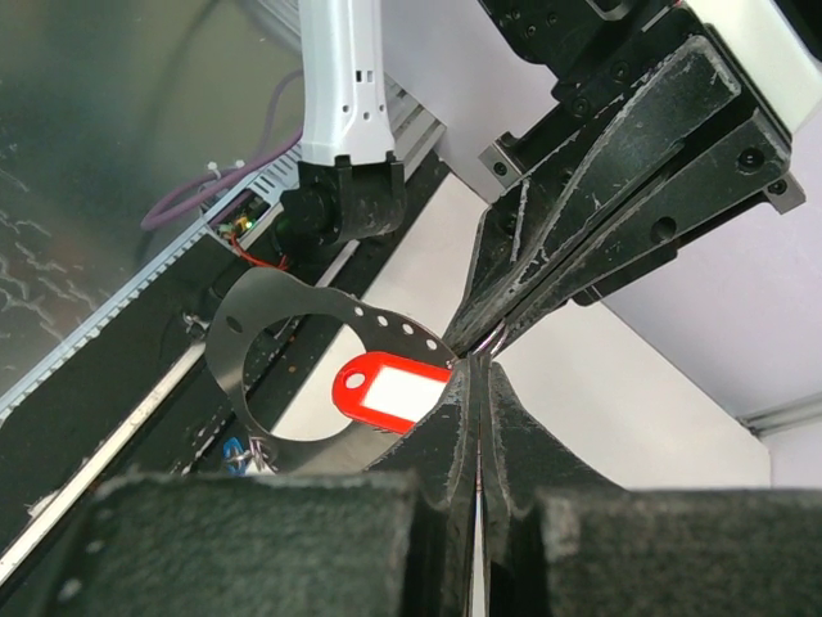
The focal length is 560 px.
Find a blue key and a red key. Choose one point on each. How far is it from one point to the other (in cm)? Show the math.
Blue key: at (234, 451), depth ≈ 44.0 cm
Red key: at (388, 391), depth ≈ 15.7 cm
Offset in the image plane ≈ 19.5 cm
Depth offset = 44.0 - 15.7 = 28.3 cm
Straight-line distance = sqrt(offset in the image plane^2 + depth offset^2) = sqrt(19.5^2 + 28.3^2) = 34.4 cm
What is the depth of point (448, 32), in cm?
68.0
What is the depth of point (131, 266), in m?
0.46
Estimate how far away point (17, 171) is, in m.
0.43
